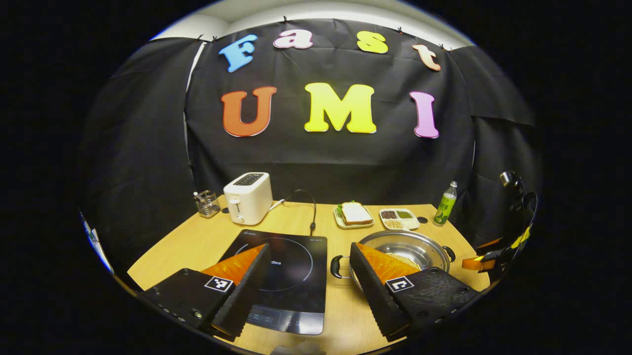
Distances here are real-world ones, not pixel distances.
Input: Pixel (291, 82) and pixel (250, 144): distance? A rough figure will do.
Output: ~396 millimeters.
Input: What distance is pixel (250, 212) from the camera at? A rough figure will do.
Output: ~487 millimeters.
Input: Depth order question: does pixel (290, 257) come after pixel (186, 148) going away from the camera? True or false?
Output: False.
